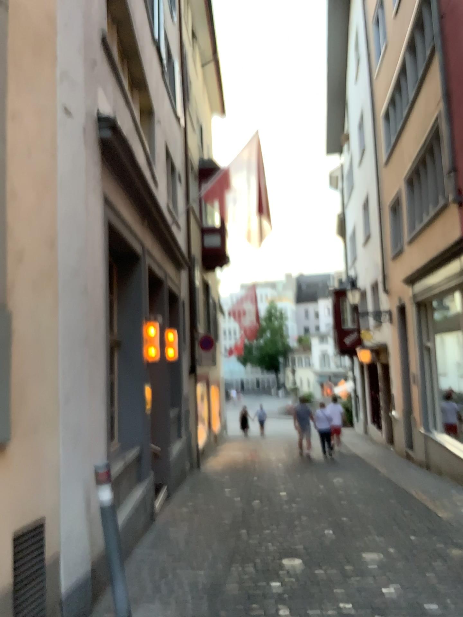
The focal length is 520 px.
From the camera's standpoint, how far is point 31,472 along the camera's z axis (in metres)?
2.99

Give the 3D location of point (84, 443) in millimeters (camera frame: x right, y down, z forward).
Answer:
(-1052, 1021, 3748)

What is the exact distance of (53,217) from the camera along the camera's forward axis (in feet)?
11.0

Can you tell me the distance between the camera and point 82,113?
154 inches

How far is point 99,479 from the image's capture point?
11.7 feet

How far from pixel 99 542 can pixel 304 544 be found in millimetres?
1888

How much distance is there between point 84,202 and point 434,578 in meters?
3.83

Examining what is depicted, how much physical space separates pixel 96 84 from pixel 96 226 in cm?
120

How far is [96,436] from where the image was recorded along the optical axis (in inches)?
161

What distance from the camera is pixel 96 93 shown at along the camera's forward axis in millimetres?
4379

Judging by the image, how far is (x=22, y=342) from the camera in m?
2.91

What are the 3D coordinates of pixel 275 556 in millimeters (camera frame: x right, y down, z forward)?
(373, 2141, 4367)

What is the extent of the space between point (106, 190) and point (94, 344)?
1500 mm

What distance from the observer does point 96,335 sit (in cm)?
425

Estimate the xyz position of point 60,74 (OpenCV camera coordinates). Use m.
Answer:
(-1.16, -1.54, 3.53)

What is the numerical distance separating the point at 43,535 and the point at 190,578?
1536mm

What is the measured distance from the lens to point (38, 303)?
10.2ft
